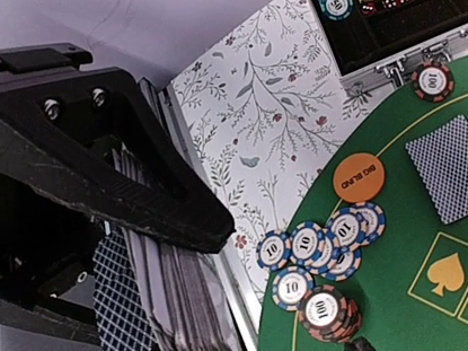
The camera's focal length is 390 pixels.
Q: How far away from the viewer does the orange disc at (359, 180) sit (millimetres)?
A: 337mm
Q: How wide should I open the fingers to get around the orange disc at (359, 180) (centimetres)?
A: 4.7cm
